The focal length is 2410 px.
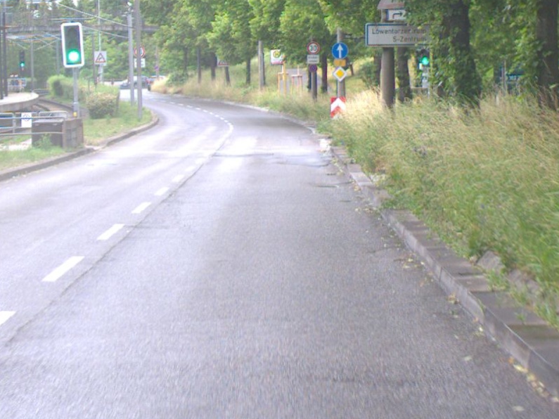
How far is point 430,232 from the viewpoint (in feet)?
86.0

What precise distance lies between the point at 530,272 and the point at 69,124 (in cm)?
4511

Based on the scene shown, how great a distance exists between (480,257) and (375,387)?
836 cm

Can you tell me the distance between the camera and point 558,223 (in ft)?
55.6

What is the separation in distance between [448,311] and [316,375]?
459cm

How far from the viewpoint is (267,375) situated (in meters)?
13.8

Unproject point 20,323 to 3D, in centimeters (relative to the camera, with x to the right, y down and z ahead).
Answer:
(-180, 79, 1670)

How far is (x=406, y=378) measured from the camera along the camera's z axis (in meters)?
13.7

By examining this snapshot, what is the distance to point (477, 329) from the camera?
54.7 feet

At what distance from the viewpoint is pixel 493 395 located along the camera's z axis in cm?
1298

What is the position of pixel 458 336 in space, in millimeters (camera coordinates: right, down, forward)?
(1178, 830, 15971)

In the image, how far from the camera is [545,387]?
13062mm

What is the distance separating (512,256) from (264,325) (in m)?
2.31

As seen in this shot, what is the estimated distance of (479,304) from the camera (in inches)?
714

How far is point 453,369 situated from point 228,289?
20.1 ft

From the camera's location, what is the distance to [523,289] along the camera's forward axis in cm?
1779

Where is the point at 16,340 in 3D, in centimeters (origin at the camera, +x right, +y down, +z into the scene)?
(-171, 84, 1563)
